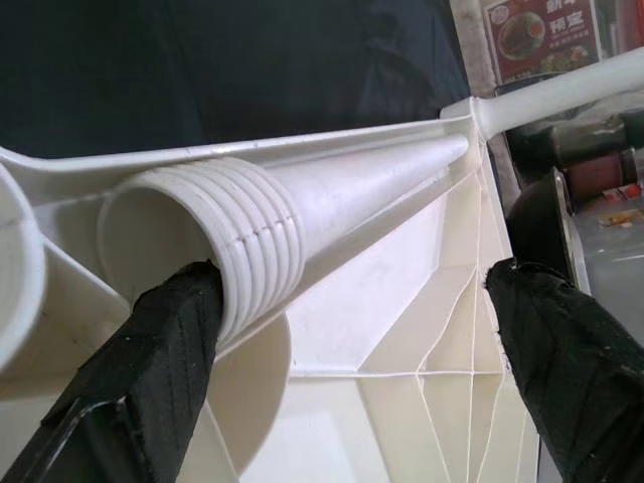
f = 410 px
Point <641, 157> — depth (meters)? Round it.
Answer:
Approximately 0.84 m.
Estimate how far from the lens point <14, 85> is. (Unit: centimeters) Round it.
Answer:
I'd estimate 10 cm.
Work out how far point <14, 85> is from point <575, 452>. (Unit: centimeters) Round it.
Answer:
Around 14 cm, point to point.
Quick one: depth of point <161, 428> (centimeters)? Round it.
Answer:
Roughly 7 cm from the viewpoint.
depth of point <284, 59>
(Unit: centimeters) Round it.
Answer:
It's roughly 20 cm from the lens.
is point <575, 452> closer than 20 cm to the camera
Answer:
yes
